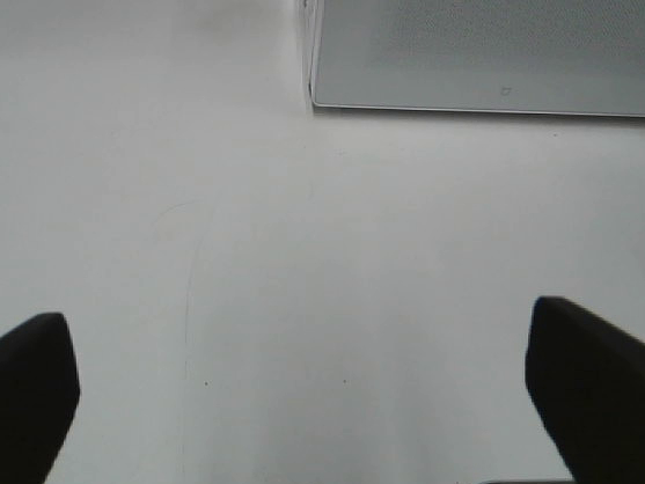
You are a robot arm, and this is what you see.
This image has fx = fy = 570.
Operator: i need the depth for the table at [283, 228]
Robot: That's 45.9 cm.
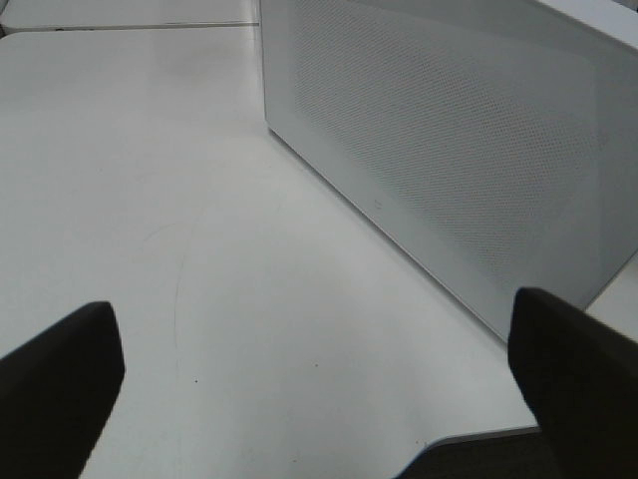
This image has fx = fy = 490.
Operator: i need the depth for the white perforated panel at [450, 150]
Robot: That's 33.8 cm.
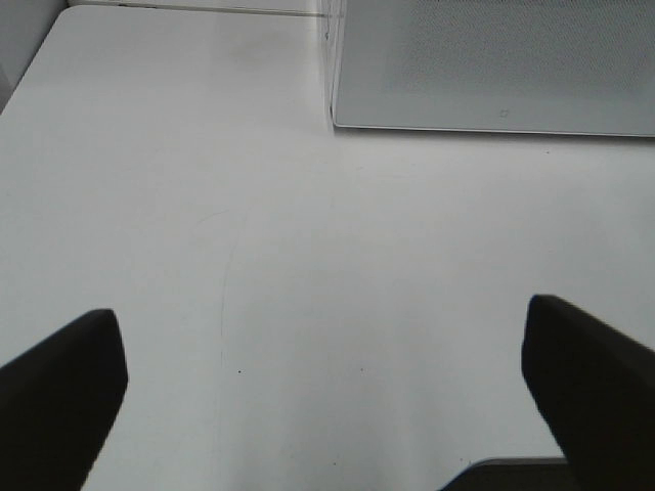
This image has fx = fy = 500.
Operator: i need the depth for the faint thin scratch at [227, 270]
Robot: That's 43.1 cm.
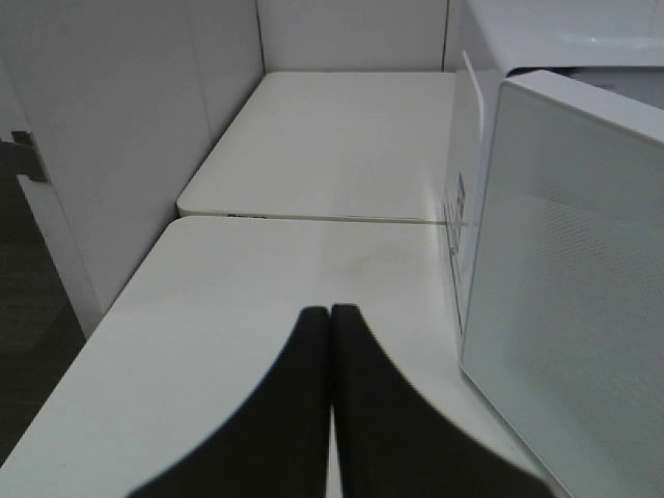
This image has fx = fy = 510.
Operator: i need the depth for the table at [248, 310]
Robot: That's 52.5 cm.
